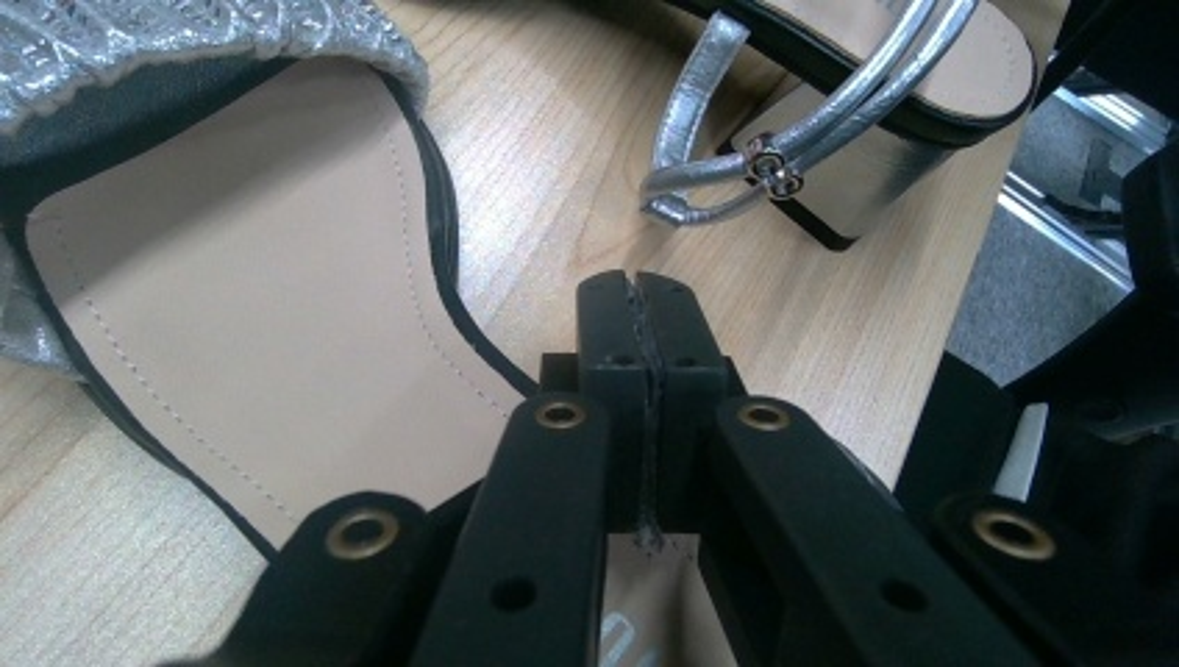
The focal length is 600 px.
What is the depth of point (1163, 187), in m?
0.253
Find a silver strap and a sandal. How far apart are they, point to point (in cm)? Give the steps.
Silver strap: at (779, 157), depth ≈ 12.2 cm
Sandal: at (921, 70), depth ≈ 11.3 cm
Offset across the image ≈ 2.8 cm
Depth offset = 12.2 - 11.3 = 0.9 cm
Total distance = √(offset across the image² + depth offset²) = √(2.8² + 0.9²) = 2.9 cm
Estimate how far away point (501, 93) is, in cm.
16.8
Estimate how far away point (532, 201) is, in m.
0.158
